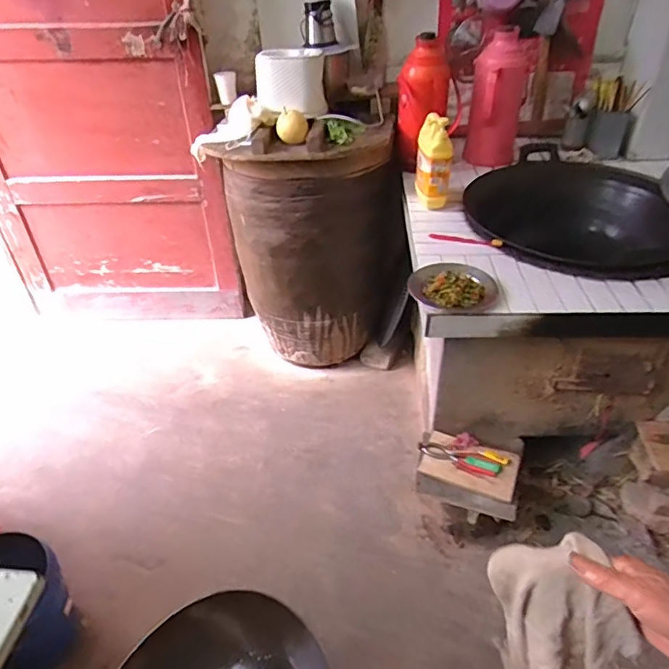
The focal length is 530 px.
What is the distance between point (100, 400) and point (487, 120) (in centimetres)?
151.9

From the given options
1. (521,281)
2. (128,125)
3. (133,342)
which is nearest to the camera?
(521,281)

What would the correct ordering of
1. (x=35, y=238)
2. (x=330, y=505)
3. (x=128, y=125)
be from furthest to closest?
(x=35, y=238) > (x=128, y=125) > (x=330, y=505)

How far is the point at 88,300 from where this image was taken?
2101 millimetres

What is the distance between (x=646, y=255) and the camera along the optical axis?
48.18 inches

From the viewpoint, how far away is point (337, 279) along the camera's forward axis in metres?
1.684

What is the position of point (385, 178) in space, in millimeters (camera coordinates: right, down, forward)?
(149, -454, 1556)

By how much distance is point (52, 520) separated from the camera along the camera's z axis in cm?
143.4

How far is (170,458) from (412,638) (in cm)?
84.5

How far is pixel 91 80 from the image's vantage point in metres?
1.570

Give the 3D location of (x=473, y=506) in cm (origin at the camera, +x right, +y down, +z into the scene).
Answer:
(33.9, 42.0, 130.1)

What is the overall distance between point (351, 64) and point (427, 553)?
54.36 inches

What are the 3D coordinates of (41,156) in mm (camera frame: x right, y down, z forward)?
(-944, -574, 1720)

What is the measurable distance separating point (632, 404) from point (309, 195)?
994 millimetres

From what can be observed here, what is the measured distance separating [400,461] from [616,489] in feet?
2.024

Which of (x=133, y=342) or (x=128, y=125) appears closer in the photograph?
(x=128, y=125)

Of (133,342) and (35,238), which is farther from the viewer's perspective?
(133,342)

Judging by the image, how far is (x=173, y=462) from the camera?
1.605m

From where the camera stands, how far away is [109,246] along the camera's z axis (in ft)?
6.346

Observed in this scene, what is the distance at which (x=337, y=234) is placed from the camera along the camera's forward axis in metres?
1.586

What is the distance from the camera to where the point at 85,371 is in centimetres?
203.5

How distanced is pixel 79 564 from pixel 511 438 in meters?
1.167

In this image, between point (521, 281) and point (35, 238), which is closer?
point (521, 281)
